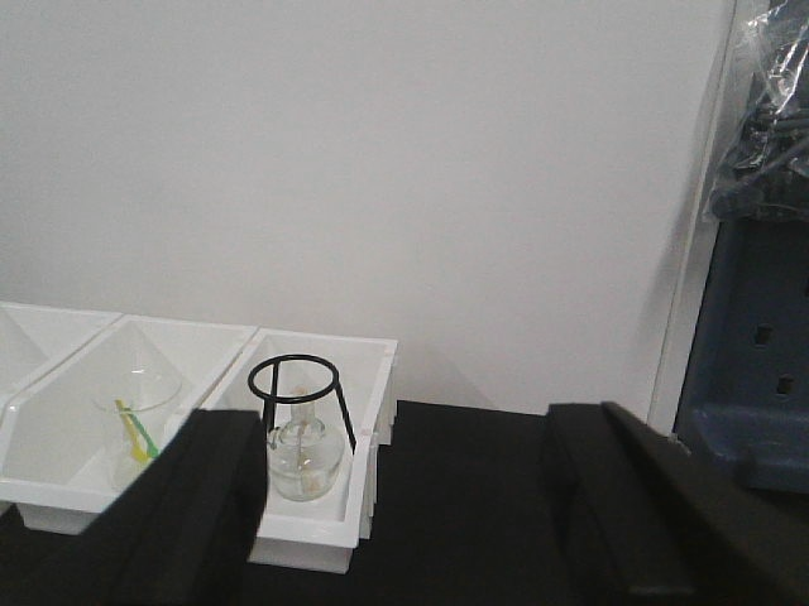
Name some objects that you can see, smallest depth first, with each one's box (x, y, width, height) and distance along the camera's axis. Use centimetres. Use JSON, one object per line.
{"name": "white plastic bin", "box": [202, 330, 195, 243], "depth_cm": 48.3}
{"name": "black ring stand", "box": [248, 354, 107, 98], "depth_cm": 53.3}
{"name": "clear plastic bag", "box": [707, 0, 102, 221], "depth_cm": 53.9}
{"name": "clear glass flask", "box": [268, 401, 76, 100], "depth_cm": 58.2}
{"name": "white plastic bin", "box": [0, 316, 257, 218], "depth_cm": 58.2}
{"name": "yellow plastic stick", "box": [115, 399, 34, 64], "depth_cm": 60.9}
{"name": "dark blue plastic bin", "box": [675, 221, 134, 271], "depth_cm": 67.7}

